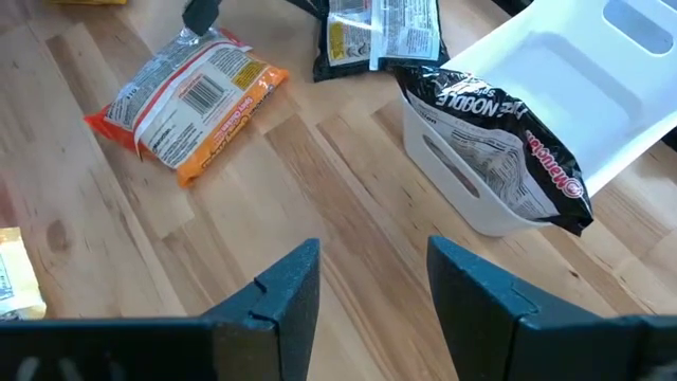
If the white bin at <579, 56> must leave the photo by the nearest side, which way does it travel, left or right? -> right
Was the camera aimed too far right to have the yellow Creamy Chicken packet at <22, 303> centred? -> yes
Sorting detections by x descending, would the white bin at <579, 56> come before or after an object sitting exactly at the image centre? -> before
